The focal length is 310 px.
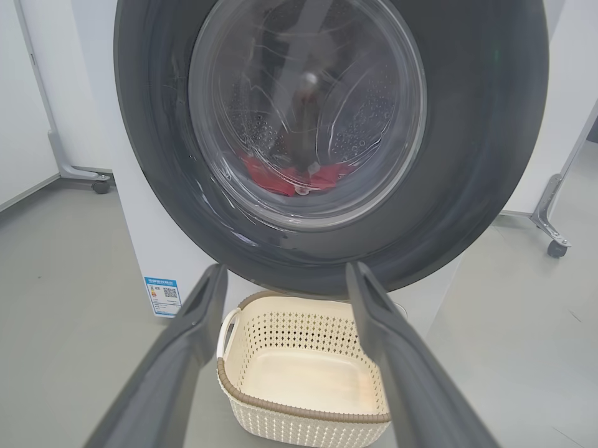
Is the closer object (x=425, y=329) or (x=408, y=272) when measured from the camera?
(x=408, y=272)

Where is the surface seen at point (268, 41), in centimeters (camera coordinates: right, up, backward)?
(-4.1, 24.5, -41.4)

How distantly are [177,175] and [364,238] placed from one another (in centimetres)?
28.9

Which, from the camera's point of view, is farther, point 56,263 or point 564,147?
point 564,147

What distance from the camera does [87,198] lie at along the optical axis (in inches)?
42.65

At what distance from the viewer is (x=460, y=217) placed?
1.210ft

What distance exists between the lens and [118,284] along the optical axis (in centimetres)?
72.8

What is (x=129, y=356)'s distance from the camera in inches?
22.10

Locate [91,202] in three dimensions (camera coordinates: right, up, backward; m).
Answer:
(-0.750, 0.079, -1.062)

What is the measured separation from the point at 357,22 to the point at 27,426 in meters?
0.760

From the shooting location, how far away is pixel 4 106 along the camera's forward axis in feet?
2.731

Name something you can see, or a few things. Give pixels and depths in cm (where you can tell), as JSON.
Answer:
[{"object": "door", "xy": [480, 156]}, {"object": "clothes", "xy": [288, 177], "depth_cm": 52.2}, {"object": "basket", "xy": [301, 410], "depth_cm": 37.1}]

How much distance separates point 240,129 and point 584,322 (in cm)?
93.6

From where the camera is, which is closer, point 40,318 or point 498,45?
point 498,45

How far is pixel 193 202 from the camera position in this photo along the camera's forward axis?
0.452m

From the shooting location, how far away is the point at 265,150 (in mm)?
511

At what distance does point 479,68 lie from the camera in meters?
0.349

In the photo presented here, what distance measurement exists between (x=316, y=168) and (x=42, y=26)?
1.010 m
